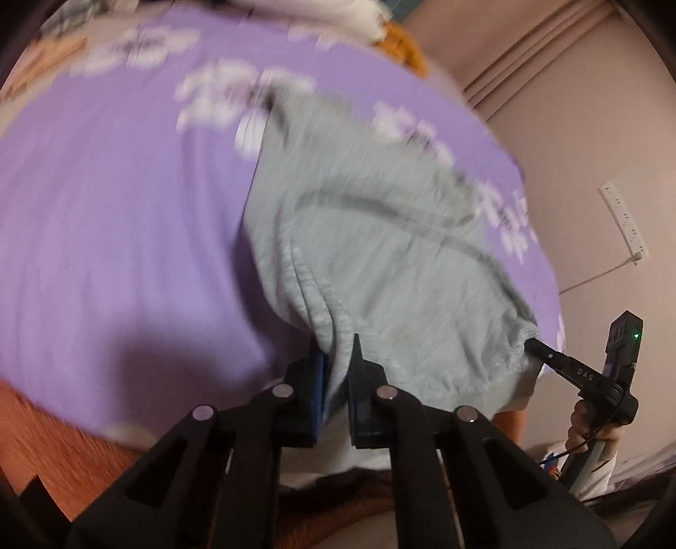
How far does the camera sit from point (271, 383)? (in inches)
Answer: 5.6 inches
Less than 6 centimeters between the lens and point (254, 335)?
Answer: No
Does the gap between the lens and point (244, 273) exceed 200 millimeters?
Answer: No
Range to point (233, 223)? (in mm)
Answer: 175 millimeters
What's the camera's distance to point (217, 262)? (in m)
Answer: 0.158 meters
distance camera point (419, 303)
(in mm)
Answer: 237 millimeters
